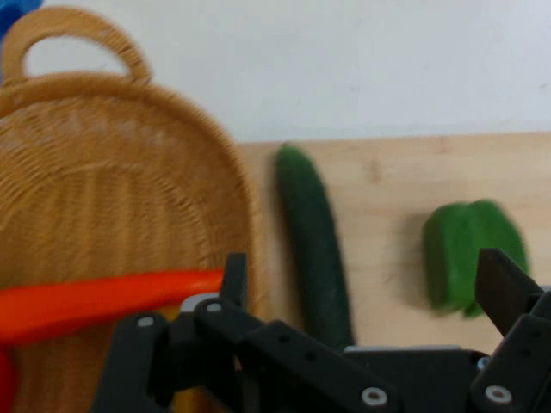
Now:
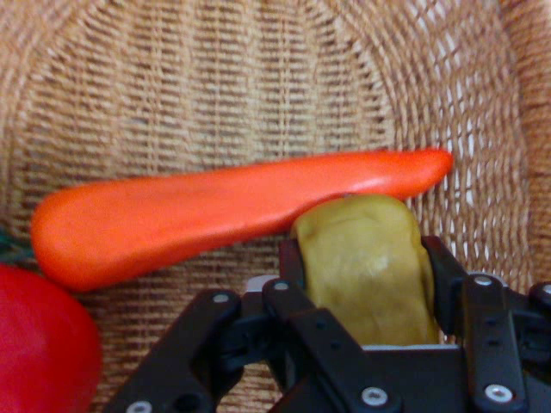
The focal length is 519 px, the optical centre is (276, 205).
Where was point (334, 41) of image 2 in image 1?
[175, 199]
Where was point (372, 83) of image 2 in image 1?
[195, 222]
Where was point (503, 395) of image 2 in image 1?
on the gripper
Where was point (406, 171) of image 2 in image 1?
[198, 273]
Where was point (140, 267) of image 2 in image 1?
[39, 333]
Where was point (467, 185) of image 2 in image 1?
hidden
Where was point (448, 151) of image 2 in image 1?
hidden
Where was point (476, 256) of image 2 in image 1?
hidden
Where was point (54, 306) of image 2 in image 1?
out of view
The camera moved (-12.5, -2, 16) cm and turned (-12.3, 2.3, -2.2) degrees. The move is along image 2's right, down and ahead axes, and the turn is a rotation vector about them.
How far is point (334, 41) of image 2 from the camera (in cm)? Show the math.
In image 1: (175, 199)
Lens distortion: small
Without the rotation = (175, 199) rotated by (12.3, -2.3, 2.2) degrees = (153, 80)
Disparity in x = 153 - 334 = -181 px
Pixels from centre = 153 - 276 = -123 px
Depth = (focal length × move right - pixels from centre × move ahead) / disparity = (519 × (-12.5) - (-123) × 16) / (-181) = (-6487.5 - (-1968)) / (-181) = -4519.5 / (-181) = 25.0 cm
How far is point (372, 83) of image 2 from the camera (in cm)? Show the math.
In image 1: (195, 222)
Lens distortion: small
Without the rotation = (195, 222) rotated by (12.3, -2.3, 2.2) degrees = (173, 106)
Disparity in x = 173 - 372 = -199 px
Pixels from centre = 173 - 276 = -103 px
Depth = (focal length × move right - pixels from centre × move ahead) / disparity = (519 × (-12.5) - (-103) × 16) / (-199) = (-6487.5 - (-1648)) / (-199) = -4839.5 / (-199) = 24.3 cm
